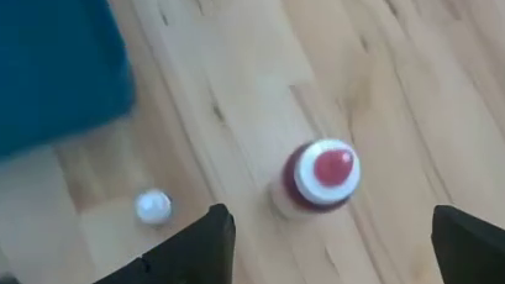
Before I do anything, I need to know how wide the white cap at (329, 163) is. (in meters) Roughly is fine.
0.03 m
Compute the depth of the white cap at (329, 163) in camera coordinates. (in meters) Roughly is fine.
Roughly 0.17 m.
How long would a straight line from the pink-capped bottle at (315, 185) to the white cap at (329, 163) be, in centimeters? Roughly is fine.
Close to 1 cm.
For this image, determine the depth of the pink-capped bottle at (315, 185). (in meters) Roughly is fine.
The depth is 0.17 m.
